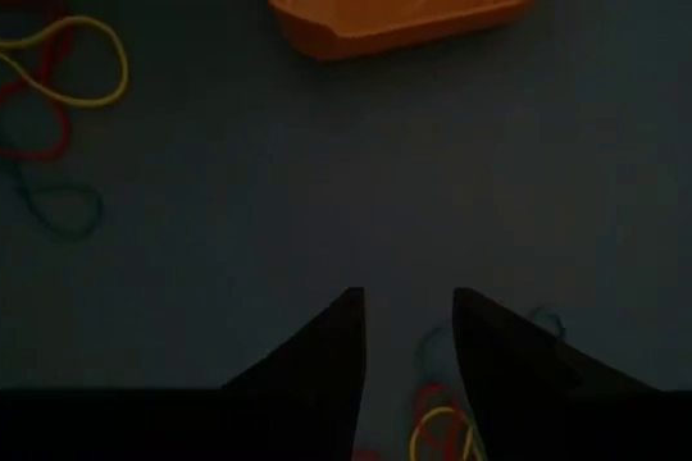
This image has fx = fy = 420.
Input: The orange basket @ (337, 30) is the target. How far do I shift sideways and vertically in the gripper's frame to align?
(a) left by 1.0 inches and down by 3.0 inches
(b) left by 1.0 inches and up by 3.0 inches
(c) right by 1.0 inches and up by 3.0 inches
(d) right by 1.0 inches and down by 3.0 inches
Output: b
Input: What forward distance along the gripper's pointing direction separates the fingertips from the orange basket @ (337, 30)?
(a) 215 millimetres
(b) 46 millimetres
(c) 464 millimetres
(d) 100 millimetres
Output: d
